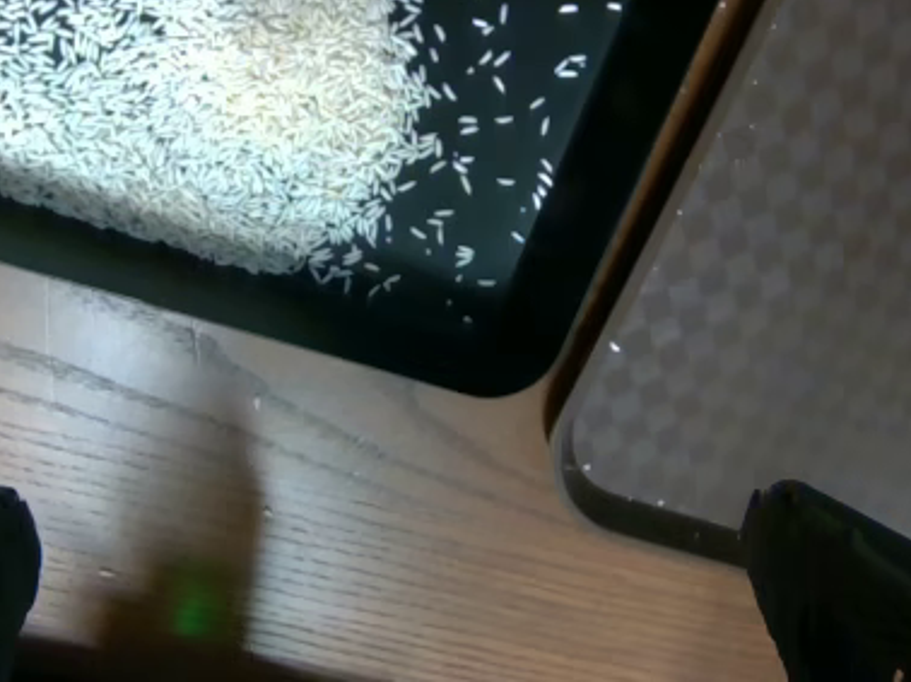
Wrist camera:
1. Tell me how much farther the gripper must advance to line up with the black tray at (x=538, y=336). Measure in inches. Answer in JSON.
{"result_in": 7}
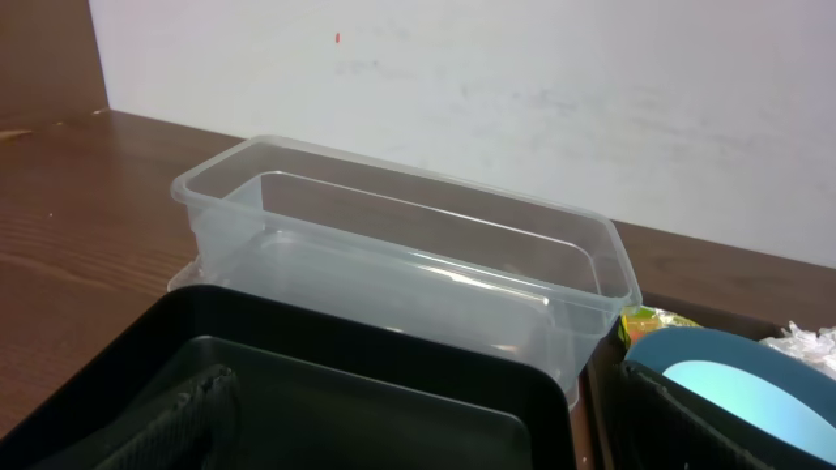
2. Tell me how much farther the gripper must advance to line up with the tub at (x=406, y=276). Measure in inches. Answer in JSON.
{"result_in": 6}
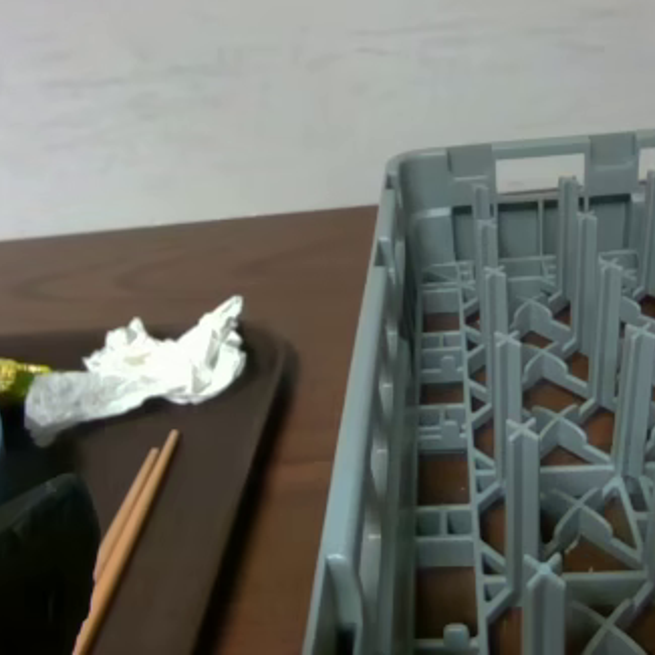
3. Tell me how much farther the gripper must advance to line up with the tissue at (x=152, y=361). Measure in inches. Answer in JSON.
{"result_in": 10}
